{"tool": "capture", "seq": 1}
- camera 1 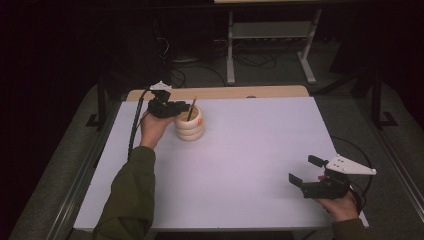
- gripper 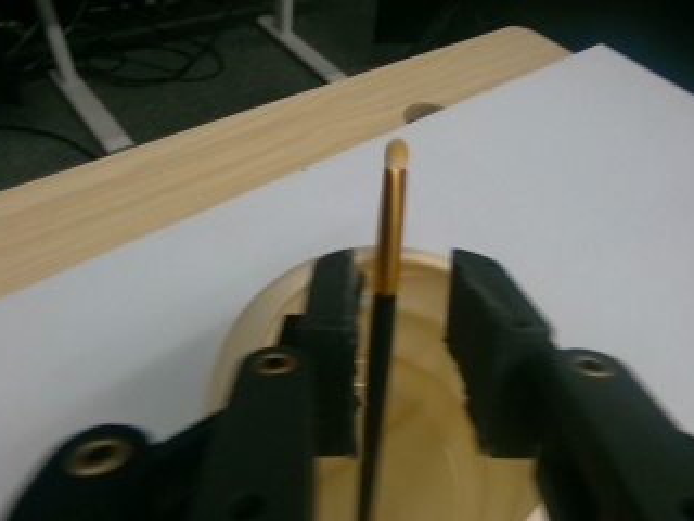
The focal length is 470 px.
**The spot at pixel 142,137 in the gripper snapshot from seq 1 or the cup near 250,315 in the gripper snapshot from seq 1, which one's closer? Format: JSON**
{"answer": "cup near 250,315 in the gripper snapshot from seq 1"}

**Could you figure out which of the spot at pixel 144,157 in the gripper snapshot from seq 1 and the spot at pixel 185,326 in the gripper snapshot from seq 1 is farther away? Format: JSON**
{"answer": "spot at pixel 144,157 in the gripper snapshot from seq 1"}

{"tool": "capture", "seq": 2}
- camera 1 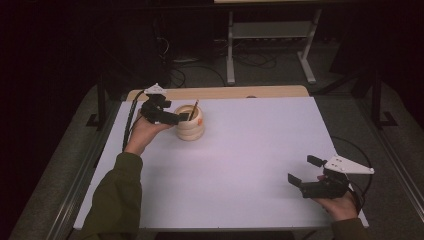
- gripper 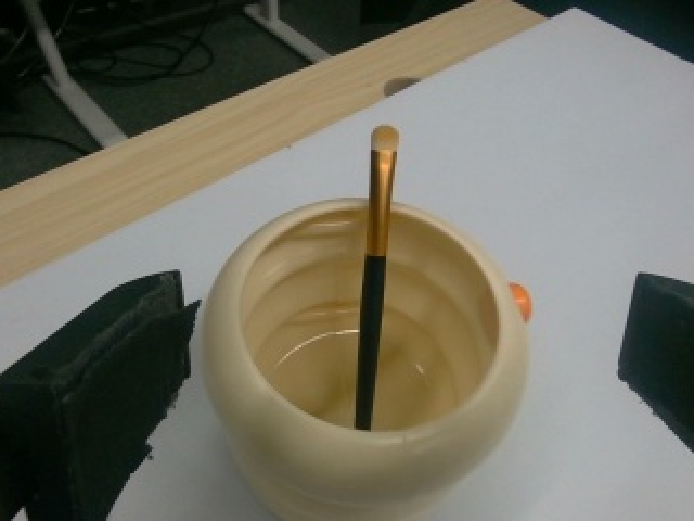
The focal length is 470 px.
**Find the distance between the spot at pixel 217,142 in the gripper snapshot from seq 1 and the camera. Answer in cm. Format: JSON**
{"answer_cm": 35.2}

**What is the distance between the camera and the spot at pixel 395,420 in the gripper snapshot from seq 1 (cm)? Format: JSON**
{"answer_cm": 20.8}

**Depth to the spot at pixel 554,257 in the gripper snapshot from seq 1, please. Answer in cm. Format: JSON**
{"answer_cm": 29.3}

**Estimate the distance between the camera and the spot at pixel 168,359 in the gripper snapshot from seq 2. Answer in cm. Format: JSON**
{"answer_cm": 8.1}

